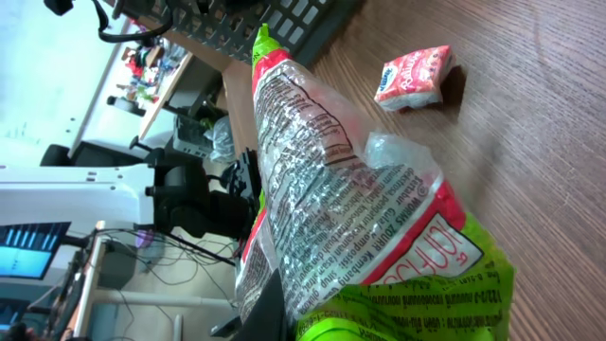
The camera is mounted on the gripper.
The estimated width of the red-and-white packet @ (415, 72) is 6.7 cm.
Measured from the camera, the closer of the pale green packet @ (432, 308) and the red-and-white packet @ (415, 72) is the pale green packet.
